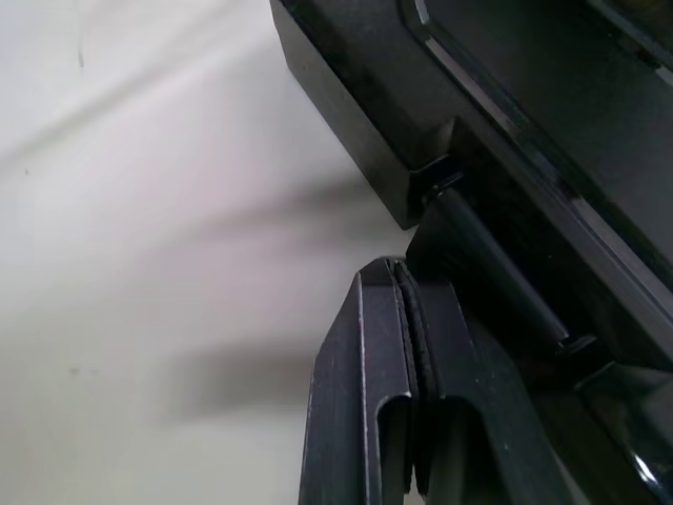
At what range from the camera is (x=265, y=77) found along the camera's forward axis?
126 millimetres

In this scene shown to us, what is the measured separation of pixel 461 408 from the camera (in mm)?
56

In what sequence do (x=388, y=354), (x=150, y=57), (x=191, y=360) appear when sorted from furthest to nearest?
(x=150, y=57) > (x=191, y=360) > (x=388, y=354)

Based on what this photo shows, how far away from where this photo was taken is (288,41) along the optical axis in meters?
0.108

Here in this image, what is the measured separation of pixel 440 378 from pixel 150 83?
12.7cm

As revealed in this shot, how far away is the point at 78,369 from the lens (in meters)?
0.099

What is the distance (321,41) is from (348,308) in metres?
0.058

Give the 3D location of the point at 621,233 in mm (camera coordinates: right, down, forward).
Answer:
(43, -3, 60)

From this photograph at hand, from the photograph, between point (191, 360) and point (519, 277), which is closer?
point (519, 277)

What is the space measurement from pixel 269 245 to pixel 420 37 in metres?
0.057

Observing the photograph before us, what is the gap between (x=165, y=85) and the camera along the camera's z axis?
13.1cm

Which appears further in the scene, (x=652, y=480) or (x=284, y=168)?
(x=284, y=168)

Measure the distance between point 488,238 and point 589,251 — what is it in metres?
0.015

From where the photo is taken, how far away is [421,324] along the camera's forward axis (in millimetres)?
66

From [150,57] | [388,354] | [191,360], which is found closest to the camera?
[388,354]

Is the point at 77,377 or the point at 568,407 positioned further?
the point at 77,377

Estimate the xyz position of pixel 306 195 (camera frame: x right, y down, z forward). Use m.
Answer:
(-0.006, -0.015, 0.109)

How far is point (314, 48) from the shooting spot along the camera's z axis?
0.296 feet

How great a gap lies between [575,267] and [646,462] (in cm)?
3.1

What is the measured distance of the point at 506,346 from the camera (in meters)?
0.073

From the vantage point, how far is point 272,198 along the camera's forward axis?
110 mm

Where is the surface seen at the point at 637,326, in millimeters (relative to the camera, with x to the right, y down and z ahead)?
(44, 11, 58)
